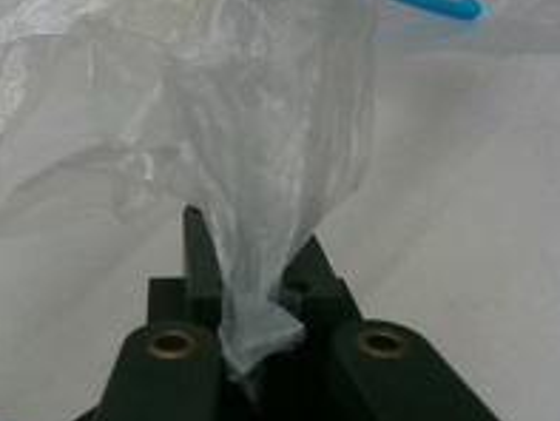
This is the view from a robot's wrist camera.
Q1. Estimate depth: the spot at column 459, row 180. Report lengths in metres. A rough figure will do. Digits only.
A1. 0.24

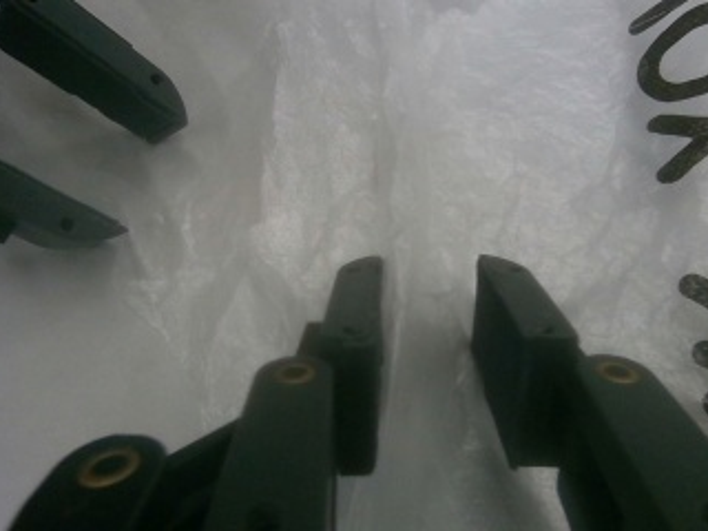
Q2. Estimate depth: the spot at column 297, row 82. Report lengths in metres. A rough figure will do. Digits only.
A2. 0.14

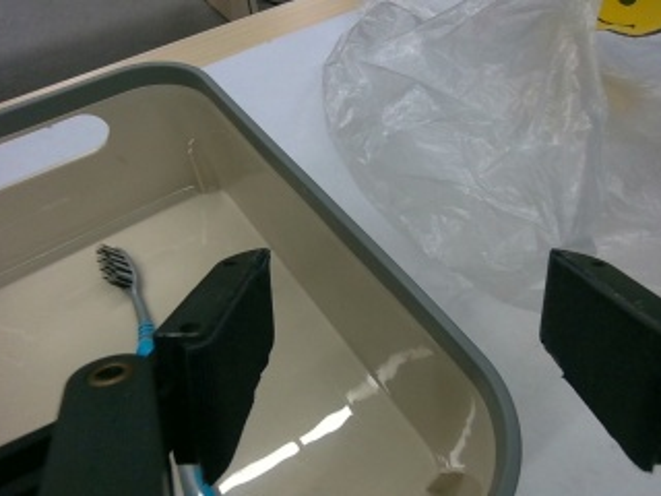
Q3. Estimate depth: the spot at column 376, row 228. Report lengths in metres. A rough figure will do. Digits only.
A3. 0.28

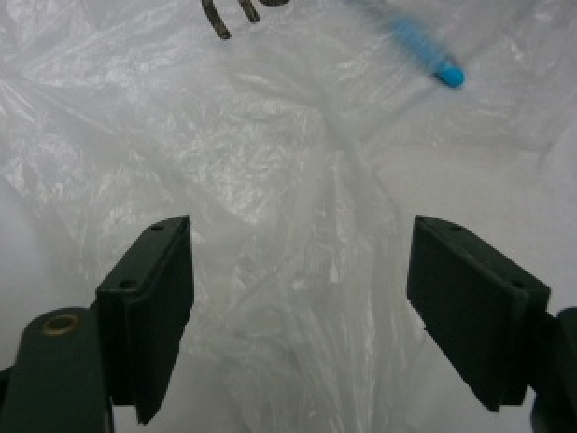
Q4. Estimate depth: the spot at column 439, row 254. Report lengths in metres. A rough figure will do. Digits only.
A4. 0.09

